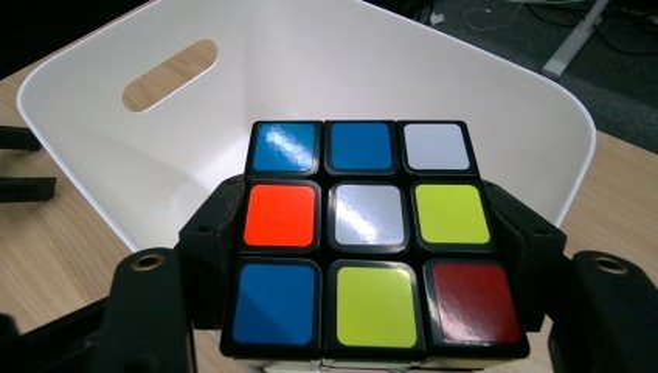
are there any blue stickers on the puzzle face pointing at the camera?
Yes, a few blue ones
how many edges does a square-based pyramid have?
A square-based pyramid has eight edges.
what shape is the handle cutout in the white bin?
It's an elongated slot with rounded ends.
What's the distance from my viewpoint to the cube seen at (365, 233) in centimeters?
7.6
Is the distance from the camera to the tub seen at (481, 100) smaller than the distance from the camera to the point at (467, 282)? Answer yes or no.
No
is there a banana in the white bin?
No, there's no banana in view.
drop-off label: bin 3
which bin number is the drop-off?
Bin 3
